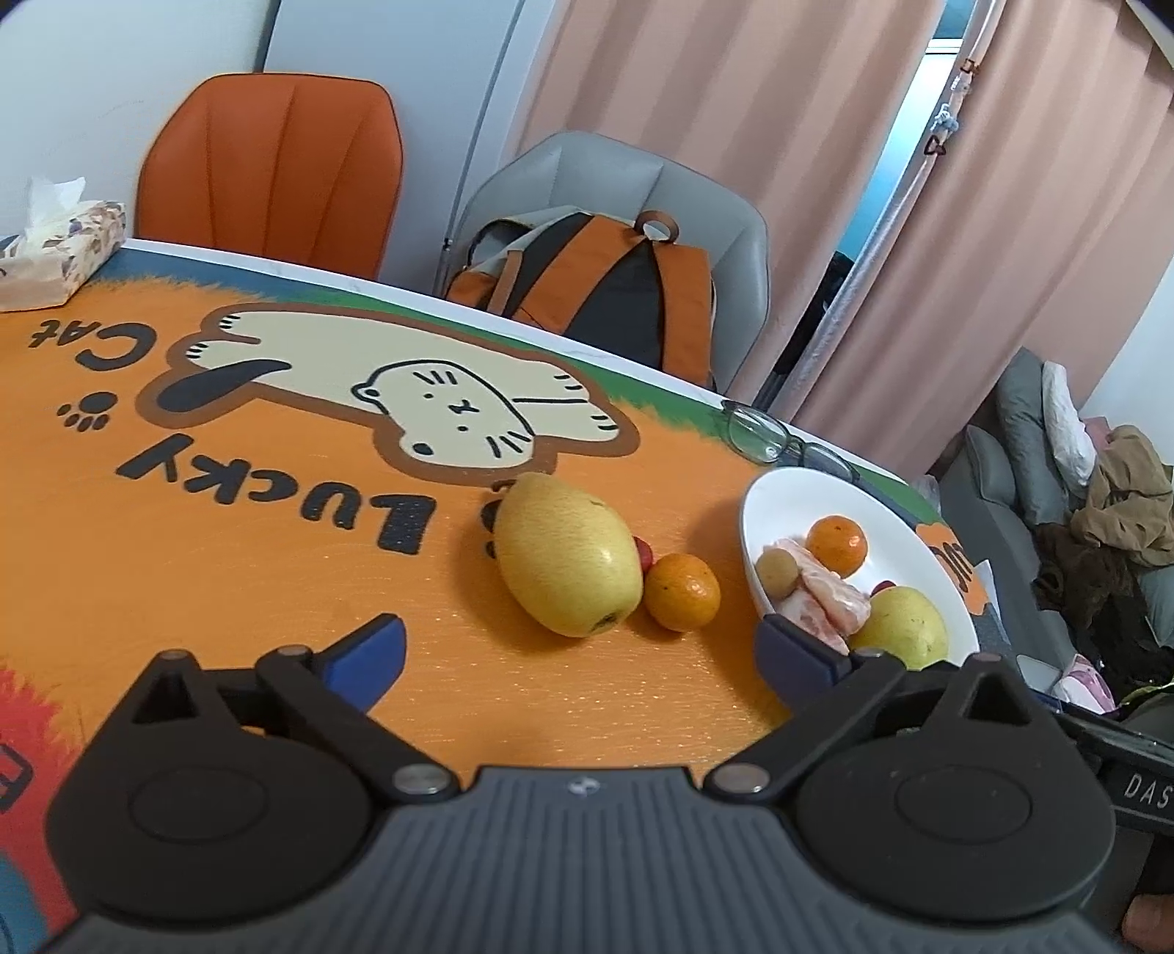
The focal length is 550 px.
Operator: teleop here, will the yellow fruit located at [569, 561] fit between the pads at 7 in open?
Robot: Yes.
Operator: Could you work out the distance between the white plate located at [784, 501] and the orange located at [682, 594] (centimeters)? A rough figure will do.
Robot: 13 cm.
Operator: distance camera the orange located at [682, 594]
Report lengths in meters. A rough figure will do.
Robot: 0.26 m.
